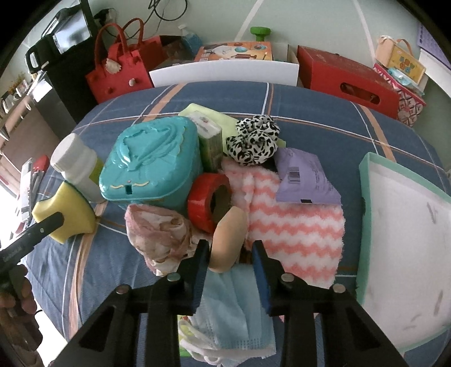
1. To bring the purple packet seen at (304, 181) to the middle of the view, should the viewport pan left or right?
right
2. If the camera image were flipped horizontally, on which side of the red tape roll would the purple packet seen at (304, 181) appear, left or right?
left
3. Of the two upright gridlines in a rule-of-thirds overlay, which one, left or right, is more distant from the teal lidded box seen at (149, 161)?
right
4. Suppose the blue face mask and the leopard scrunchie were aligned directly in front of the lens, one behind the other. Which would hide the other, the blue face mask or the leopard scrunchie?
the blue face mask
